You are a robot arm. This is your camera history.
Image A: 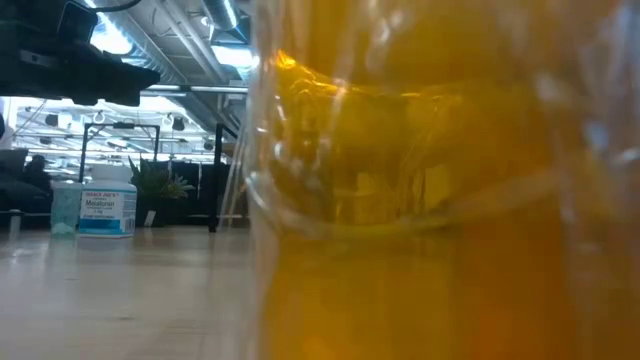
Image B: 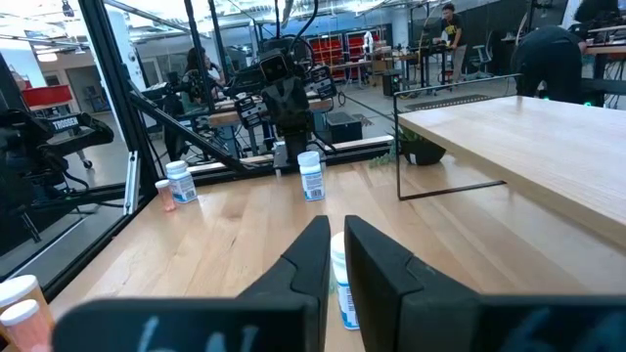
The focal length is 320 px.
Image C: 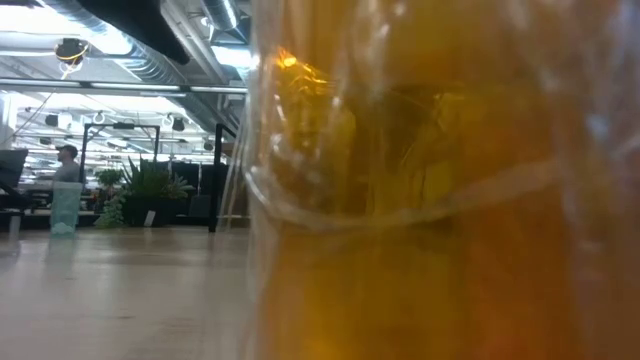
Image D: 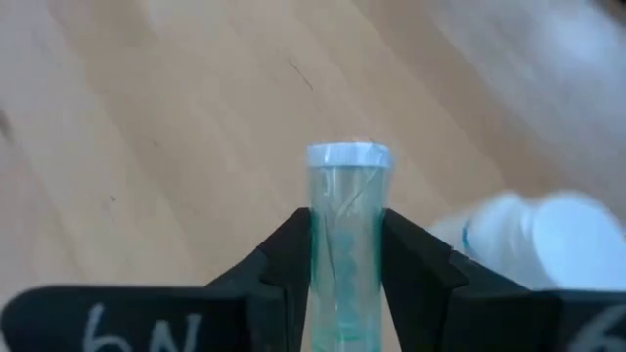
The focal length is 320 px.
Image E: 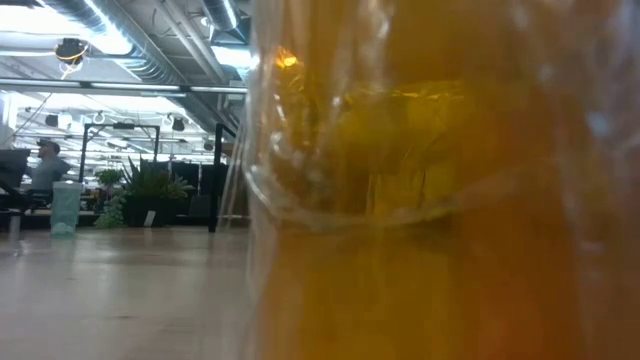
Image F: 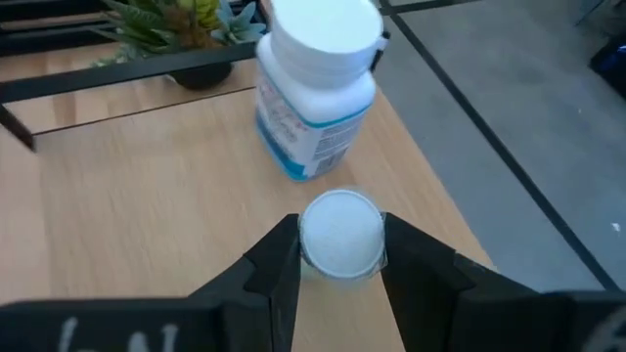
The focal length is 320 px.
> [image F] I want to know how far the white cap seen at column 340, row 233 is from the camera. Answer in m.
The camera sees the white cap seen at column 340, row 233 at a depth of 0.1 m.
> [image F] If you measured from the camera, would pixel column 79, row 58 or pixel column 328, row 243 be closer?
Measured from the camera, the closer of pixel column 79, row 58 and pixel column 328, row 243 is pixel column 328, row 243.
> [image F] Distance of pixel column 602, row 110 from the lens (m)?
The camera is separated from pixel column 602, row 110 by 1.9 m.
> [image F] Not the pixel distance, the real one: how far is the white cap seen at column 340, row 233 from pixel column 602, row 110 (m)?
Measured in 3D, the distance from the white cap seen at column 340, row 233 to pixel column 602, row 110 is 2.6 m.
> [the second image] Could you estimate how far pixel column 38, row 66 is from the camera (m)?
The depth of pixel column 38, row 66 is 3.2 m.
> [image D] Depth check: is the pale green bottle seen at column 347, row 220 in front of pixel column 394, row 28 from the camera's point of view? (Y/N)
Y
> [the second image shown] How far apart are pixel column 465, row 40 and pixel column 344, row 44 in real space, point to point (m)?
A string stretched from pixel column 465, row 40 to pixel column 344, row 44 would measure 1.5 m.
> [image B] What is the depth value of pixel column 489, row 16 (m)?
Pixel column 489, row 16 appears at a camera distance of 3.5 m.
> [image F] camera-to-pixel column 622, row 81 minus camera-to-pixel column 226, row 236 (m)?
The front-to-back separation from pixel column 226, row 236 back to pixel column 622, row 81 is 1.8 m.
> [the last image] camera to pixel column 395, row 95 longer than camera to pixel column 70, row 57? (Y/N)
Y
